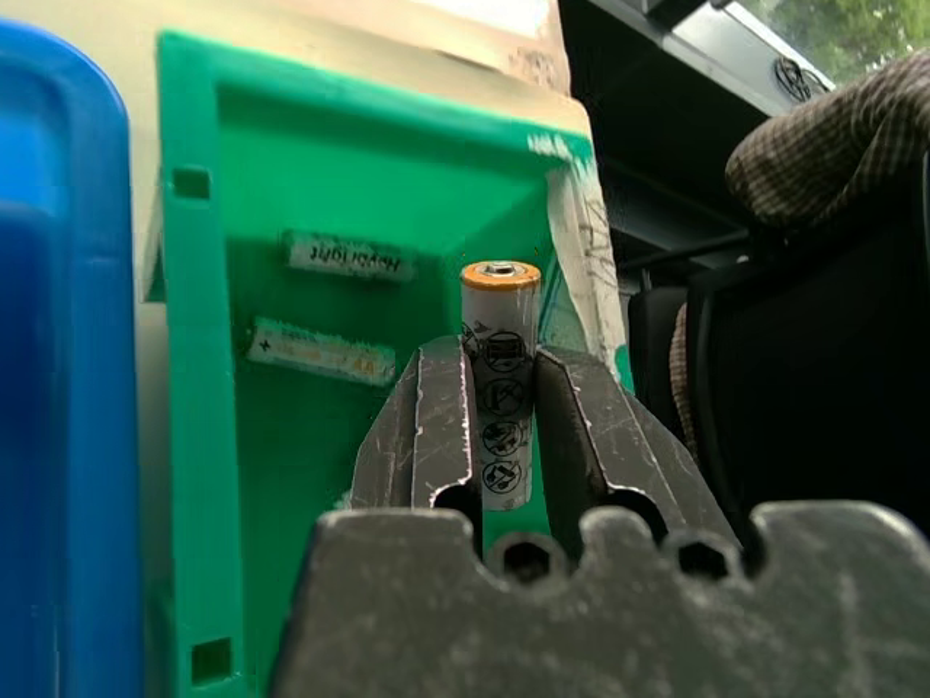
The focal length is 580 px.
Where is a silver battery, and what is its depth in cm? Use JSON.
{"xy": [499, 290], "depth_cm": 9.6}
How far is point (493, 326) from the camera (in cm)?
9.8
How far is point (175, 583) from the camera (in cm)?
10.1
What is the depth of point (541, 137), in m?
0.18
